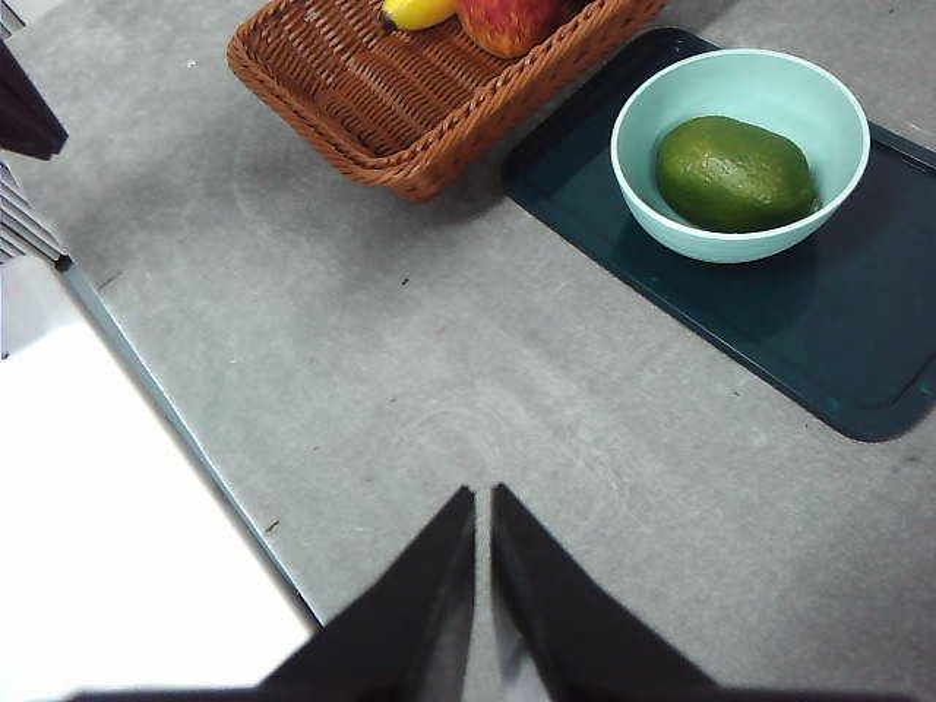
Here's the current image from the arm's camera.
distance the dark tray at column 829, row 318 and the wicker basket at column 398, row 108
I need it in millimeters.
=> About 299 millimeters.
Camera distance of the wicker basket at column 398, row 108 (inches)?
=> About 17.7 inches.
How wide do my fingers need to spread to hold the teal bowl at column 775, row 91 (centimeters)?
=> About 11.8 centimeters.
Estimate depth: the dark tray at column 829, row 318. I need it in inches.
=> About 13.1 inches.
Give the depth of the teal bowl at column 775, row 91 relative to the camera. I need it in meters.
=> About 0.348 meters.
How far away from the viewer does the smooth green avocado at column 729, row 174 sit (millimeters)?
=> About 321 millimeters.
